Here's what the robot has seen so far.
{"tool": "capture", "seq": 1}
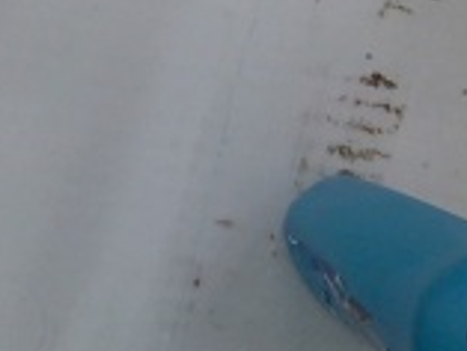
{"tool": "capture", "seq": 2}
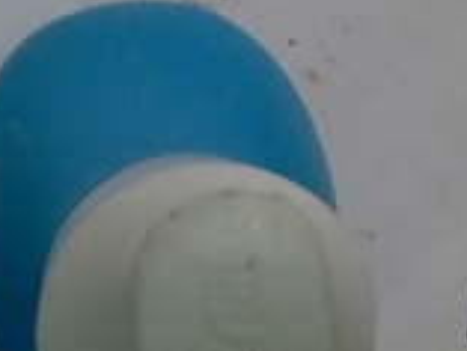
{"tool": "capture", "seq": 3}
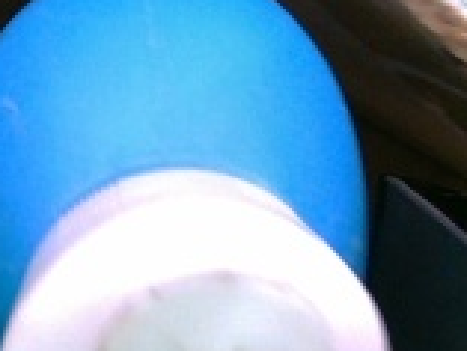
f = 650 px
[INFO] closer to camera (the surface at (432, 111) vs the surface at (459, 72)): The surface at (459, 72)
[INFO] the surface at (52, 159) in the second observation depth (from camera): 7.4 centimeters
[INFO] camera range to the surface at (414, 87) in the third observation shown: 10.7 centimeters
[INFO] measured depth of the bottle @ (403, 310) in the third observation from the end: 17.5 centimeters
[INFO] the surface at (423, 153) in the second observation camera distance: 27.5 centimeters
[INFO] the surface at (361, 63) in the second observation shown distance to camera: 26.3 centimeters
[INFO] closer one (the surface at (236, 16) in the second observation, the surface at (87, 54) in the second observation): The surface at (87, 54) in the second observation
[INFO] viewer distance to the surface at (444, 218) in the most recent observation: 9.0 centimeters
